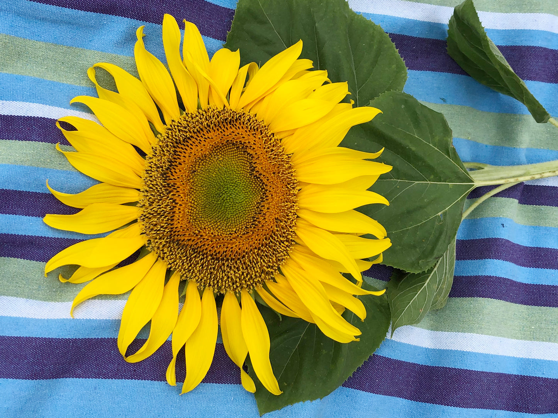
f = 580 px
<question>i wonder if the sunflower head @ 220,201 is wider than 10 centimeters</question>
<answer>yes</answer>
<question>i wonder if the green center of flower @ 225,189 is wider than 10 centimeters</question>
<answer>no</answer>
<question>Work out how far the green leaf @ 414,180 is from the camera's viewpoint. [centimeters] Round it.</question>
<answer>36 centimeters</answer>
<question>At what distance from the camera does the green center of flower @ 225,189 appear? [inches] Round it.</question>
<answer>13 inches</answer>
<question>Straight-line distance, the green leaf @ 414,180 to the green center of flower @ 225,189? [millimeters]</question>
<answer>120 millimeters</answer>
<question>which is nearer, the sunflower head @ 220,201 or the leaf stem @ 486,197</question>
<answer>the sunflower head</answer>
